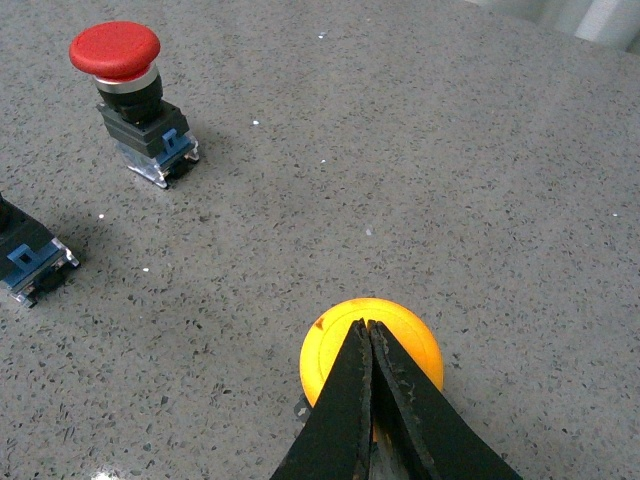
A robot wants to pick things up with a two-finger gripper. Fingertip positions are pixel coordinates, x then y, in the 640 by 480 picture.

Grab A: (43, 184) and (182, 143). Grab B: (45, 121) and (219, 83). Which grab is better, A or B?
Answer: B

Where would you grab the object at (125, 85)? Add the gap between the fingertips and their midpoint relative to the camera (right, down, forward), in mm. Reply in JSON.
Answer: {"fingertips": [[72, 112], [192, 81]], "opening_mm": 60, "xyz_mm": [-94, -75, 200]}

